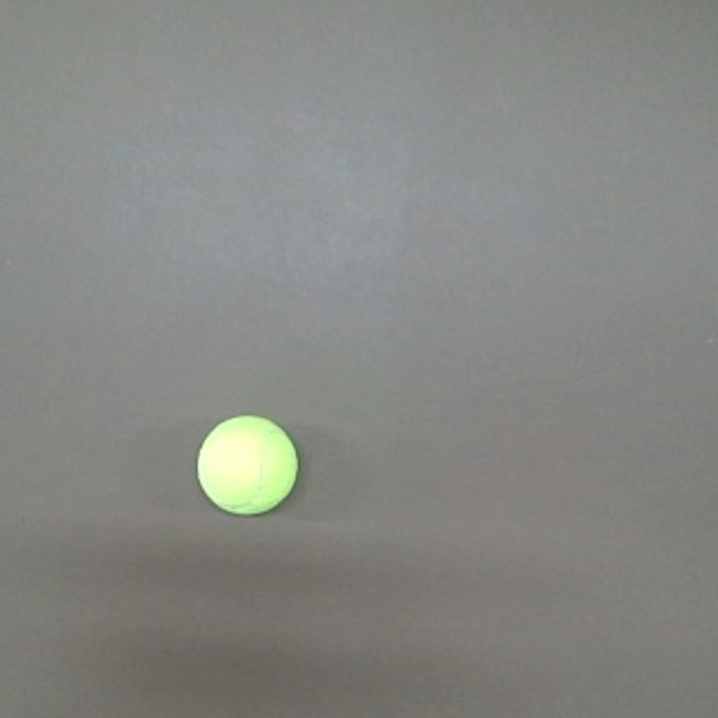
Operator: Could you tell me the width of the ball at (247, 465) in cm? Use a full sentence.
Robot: The real width of the ball at (247, 465) is roughly 6.8 centimeters.
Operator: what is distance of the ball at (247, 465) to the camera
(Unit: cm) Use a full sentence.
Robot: The estimated depth of the ball at (247, 465) from the camera is 55.9 centimeters.
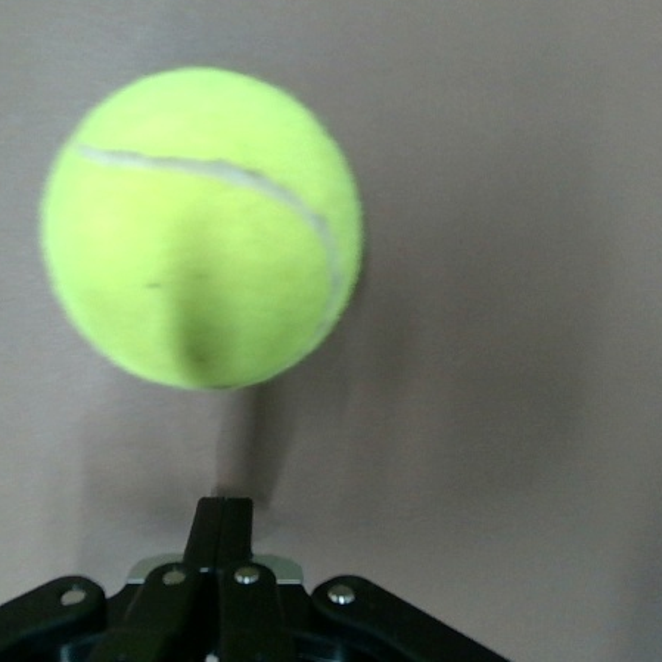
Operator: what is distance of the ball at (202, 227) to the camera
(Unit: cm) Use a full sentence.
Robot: The estimated depth of the ball at (202, 227) from the camera is 9.8 centimeters.
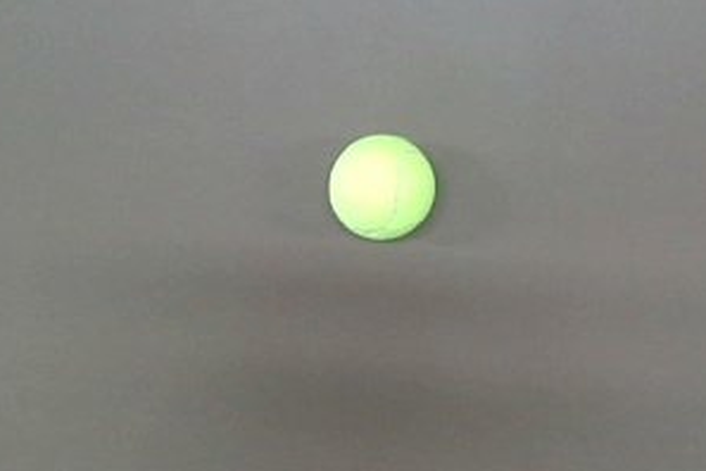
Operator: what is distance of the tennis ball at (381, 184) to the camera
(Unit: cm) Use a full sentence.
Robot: The estimated depth of the tennis ball at (381, 184) from the camera is 56.1 centimeters.
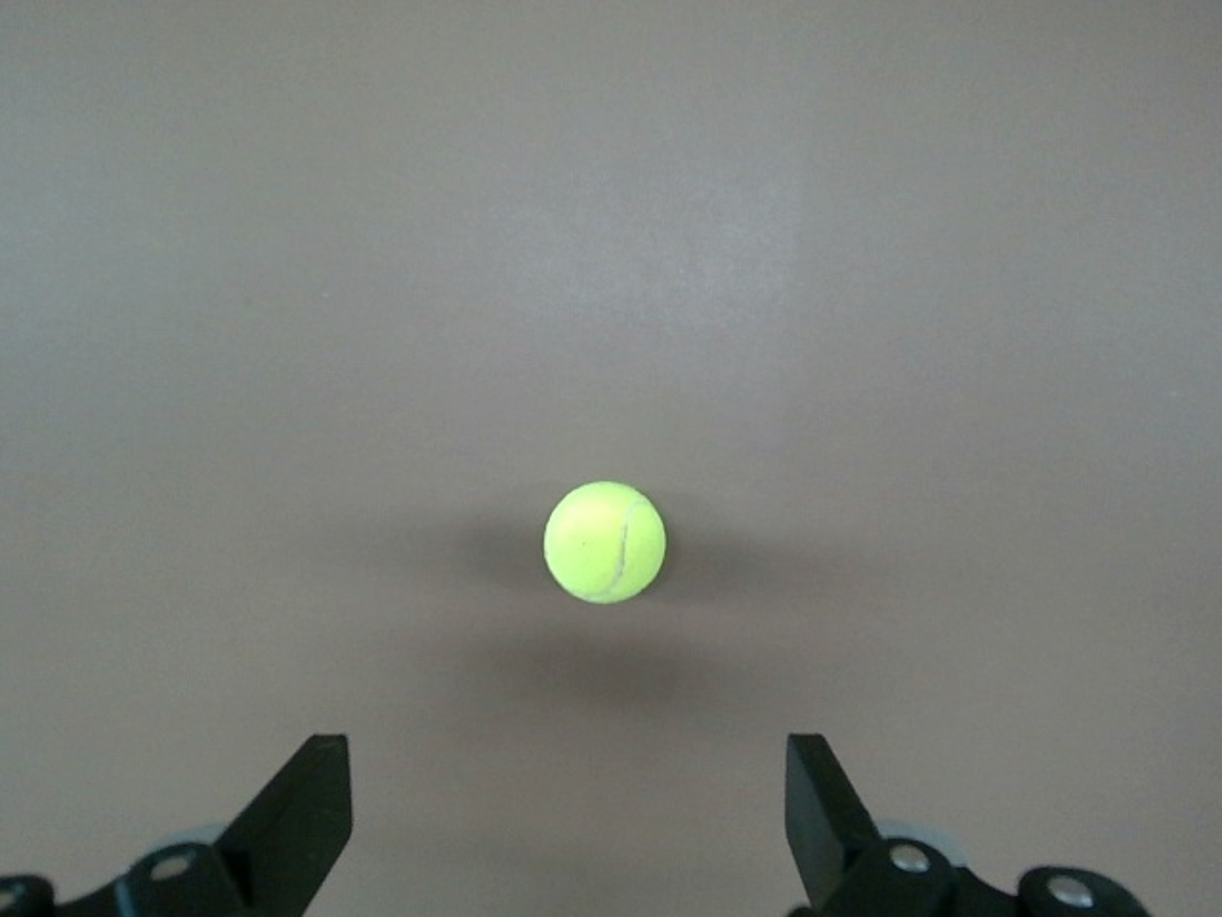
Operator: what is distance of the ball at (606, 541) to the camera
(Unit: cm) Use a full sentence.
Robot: The estimated depth of the ball at (606, 541) from the camera is 38.2 centimeters.
